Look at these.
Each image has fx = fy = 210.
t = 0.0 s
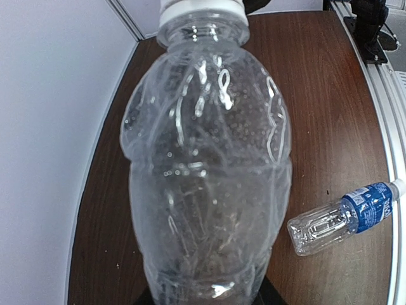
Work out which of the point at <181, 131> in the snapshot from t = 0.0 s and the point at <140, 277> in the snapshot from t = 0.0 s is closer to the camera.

the point at <181, 131> in the snapshot from t = 0.0 s

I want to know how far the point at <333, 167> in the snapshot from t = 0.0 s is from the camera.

33.3 centimetres

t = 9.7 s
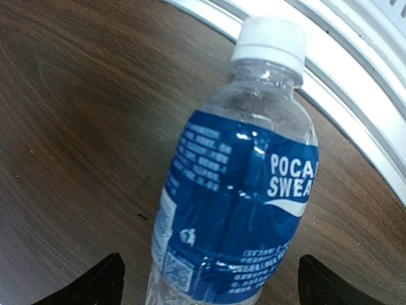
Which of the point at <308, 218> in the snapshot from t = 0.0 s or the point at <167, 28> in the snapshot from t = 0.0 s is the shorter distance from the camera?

the point at <167, 28> in the snapshot from t = 0.0 s

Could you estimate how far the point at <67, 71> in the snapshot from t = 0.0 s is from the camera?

46.8 centimetres

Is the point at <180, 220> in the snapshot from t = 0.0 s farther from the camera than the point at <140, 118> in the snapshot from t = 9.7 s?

no

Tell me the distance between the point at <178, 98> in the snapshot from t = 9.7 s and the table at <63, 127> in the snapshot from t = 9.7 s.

9.4 centimetres

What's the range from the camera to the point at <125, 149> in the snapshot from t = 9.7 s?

13.1 centimetres

